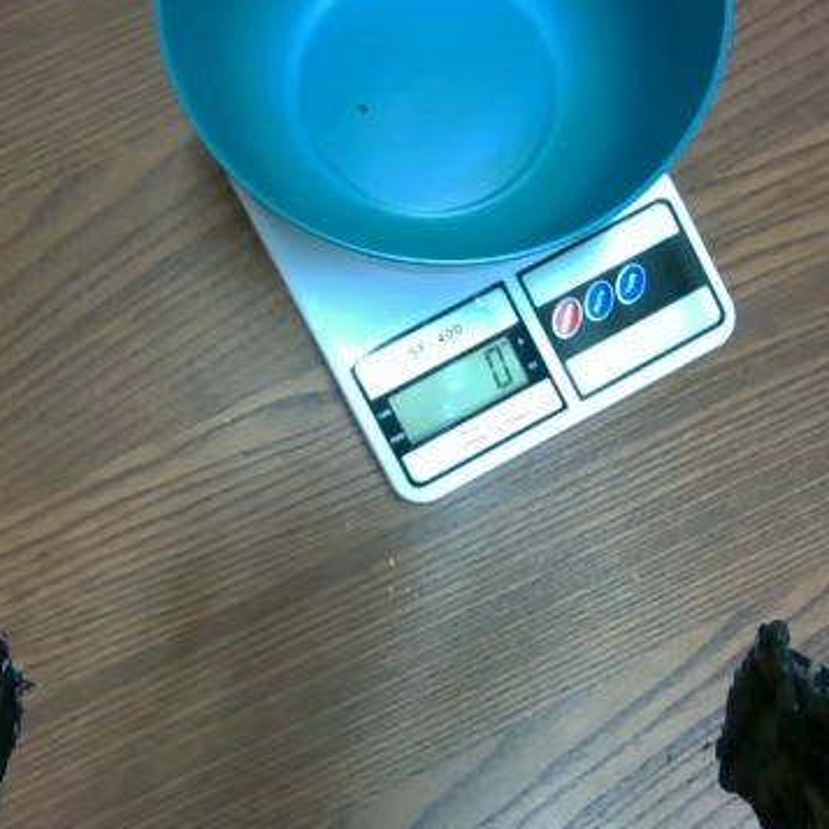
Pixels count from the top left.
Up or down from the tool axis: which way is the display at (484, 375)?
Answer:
down
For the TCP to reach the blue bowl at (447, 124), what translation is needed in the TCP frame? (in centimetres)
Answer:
2.3 to the right; 4.6 up; 22.4 forward
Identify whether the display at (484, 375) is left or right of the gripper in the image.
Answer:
right
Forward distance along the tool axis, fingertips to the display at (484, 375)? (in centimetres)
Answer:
19.6
